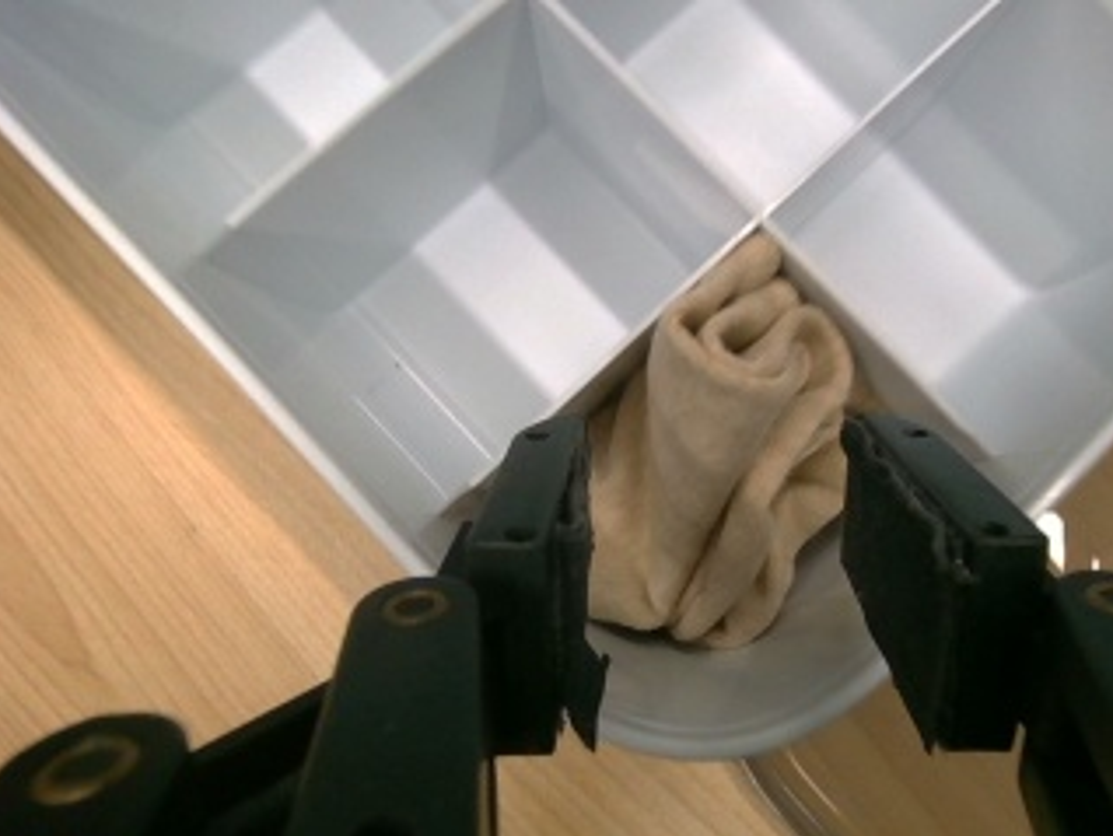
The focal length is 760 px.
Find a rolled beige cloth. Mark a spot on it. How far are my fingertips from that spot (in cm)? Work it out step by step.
Where the fingertips would meet: pixel (713, 463), depth ~ 11.2 cm
Rolled beige cloth: pixel (726, 456), depth ~ 12.6 cm
Forward = object depth - fingertip depth = 12.6 - 11.2 = 1.4 cm
Right of the fingertips ~ 0.3 cm
Down from the fingertips ~ 0.0 cm
Straight-line distance = sqrt(forward**2 + right**2 + down**2) = sqrt(1.4**2 + 0.3**2 + 0.0**2) = 1.4 cm
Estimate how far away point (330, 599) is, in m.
0.182
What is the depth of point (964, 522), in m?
0.071
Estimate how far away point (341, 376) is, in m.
0.182
